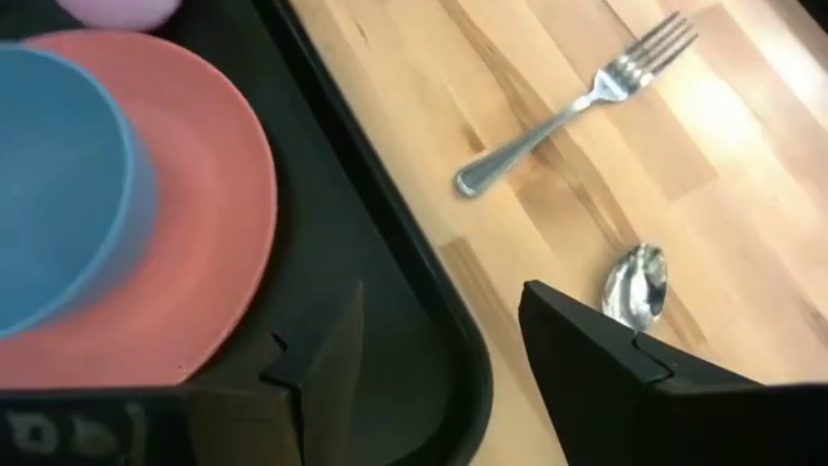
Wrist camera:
Input: Should the gripper move to the right or to the left in order to line up with the spoon at column 637, row 280?
Output: right
Input: In the image, is the spoon at column 637, row 280 up or down from the fork at column 630, row 71?
Output: down
Input: so is the plate at column 133, row 342 more than 10 centimeters from the fingertips in a straight line or what?
Output: yes
Input: To line up with the fork at column 630, row 71, does the gripper go right or left?
Output: right
